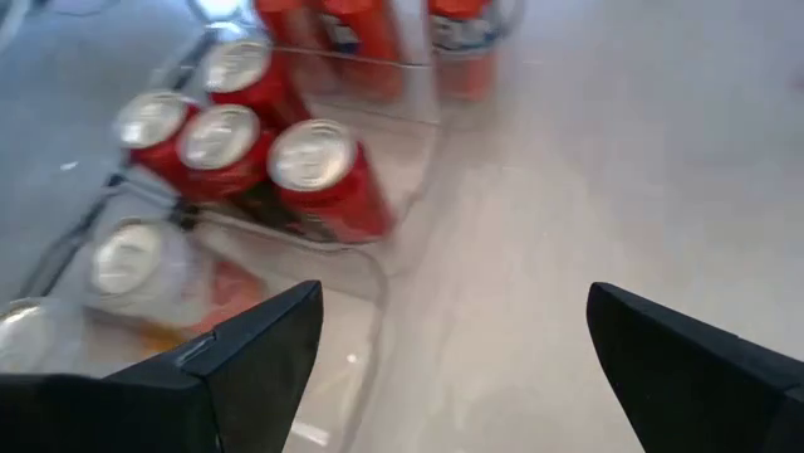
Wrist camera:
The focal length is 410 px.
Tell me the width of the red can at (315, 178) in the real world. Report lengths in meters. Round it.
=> About 0.06 meters.
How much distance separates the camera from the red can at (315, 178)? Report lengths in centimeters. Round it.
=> I'd estimate 25 centimeters.
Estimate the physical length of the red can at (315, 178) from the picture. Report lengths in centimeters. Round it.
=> About 9 centimeters, I think.
